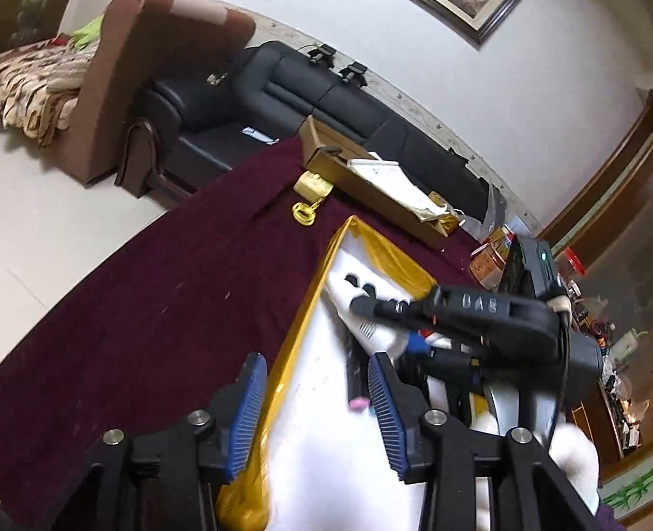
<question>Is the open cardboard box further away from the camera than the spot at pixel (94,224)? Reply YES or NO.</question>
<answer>NO</answer>
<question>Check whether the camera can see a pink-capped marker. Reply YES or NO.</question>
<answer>YES</answer>
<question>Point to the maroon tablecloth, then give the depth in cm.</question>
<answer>(138,329), 15.1 cm</answer>
